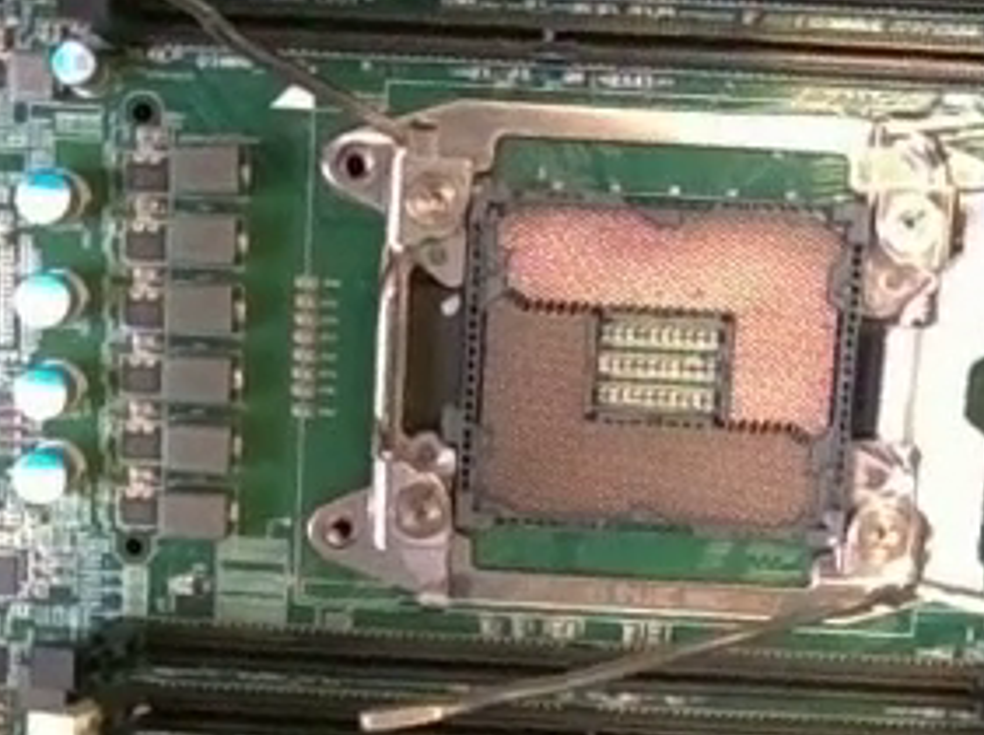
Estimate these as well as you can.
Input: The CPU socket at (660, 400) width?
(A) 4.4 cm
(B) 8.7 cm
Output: B
